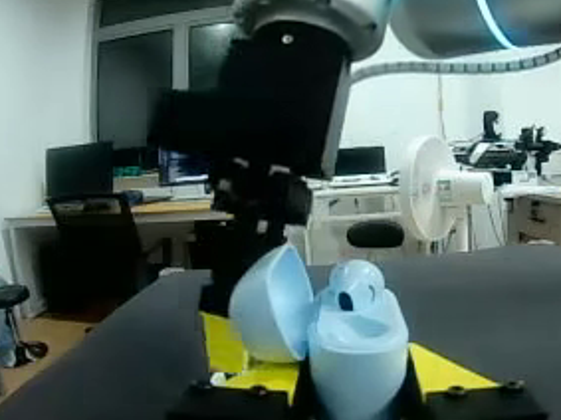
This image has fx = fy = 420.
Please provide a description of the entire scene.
A robotic arm with a black attachment reaches over a dark surface, where rounded light-blue objects and a flat yellow area are visible in the foreground. Behind it is a room with white walls, desks holding monitors, a dark chair, and a white fan. A window with dark panes is visible on the left side of the back wall.
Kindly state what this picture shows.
The picture shows a robotic arm working near rounded light-blue objects above a dark surface in a room furnished with desks and monitors.
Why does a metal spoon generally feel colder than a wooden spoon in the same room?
Metal conducts heat away from the hand more quickly than wood does.
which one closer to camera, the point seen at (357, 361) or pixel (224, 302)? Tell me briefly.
Should be the point seen at (357, 361).
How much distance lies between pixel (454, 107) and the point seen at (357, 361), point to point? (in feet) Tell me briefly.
About 9.4 feet, straight-line.
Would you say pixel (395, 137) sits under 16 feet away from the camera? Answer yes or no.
Yes
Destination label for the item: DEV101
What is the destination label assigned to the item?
DEV101
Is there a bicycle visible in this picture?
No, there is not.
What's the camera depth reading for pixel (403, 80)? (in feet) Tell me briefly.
It's roughly 8.7 feet from the lens.
